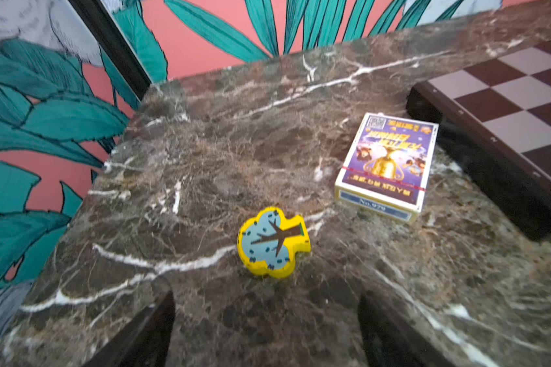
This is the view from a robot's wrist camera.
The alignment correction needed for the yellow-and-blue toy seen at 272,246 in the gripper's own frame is 1cm right and 3cm down.
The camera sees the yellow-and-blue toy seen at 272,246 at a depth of 16cm.
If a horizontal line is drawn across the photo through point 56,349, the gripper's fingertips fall above it.
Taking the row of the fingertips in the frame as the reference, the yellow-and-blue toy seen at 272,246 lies above it.
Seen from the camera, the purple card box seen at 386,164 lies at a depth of 18cm.
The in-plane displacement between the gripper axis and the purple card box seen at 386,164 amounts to 10cm right and 2cm up.
